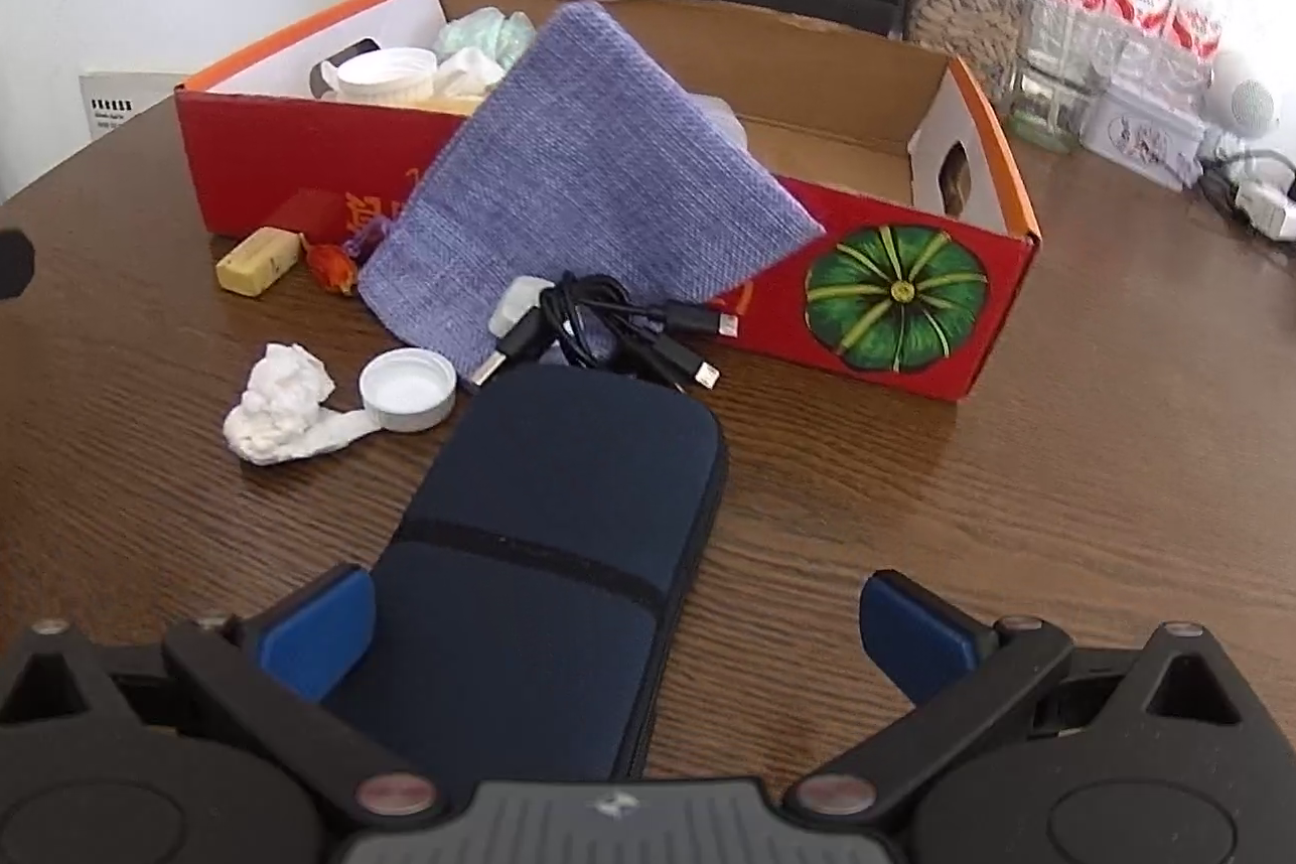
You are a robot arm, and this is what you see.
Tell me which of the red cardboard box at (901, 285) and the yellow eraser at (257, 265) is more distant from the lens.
The yellow eraser lies farther out.

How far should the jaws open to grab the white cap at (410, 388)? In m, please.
Approximately 0.030 m.

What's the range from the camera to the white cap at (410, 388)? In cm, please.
Approximately 22.2 cm.

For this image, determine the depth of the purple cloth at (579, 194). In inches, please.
Roughly 9.0 in from the viewpoint.

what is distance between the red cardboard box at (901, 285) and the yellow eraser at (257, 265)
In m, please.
Roughly 0.233 m in a straight line.

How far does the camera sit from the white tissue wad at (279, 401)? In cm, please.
It's about 20.0 cm away.

